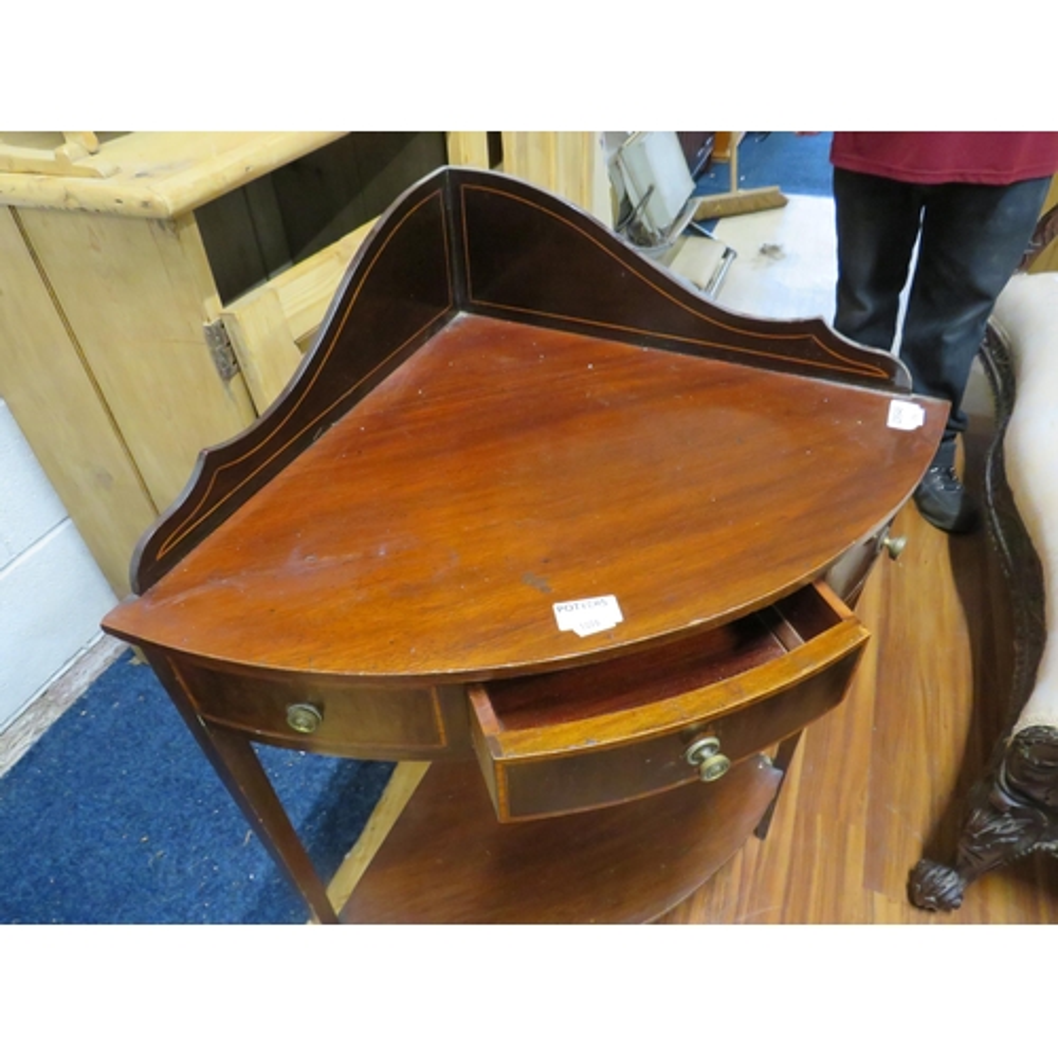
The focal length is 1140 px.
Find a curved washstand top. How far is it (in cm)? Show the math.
Location: (500, 282)
Edge pixels: (144, 536), (894, 358)
Size in the image = sqrt((894 - 144)**2 + (536 - 358)**2) = 771 px
Real size ~ 60.6 cm
Distance = focal length * real size / size in the image = 1140 * 60.6 / 771 = 89.6 cm
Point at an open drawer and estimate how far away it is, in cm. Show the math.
Location: (663, 709)
Edge pixels: (485, 769), (866, 637)
Size in the image = sqrt((866 - 485)**2 + (769 - 637)**2) = 403 px
Real size ~ 25.4 cm
Distance = focal length * real size / size in the image = 1140 * 25.4 / 403 = 71.9 cm
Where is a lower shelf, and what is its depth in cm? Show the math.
Location: (553, 853)
Edge pixels: (362, 879), (756, 824)
Size in the image = sqrt((756 - 362)**2 + (879 - 824)**2) = 398 px
Real size ~ 35.8 cm
Distance = focal length * real size / size in the image = 1140 * 35.8 / 398 = 102.5 cm
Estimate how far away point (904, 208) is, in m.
1.213
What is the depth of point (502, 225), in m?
0.910
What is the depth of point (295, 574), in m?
0.742
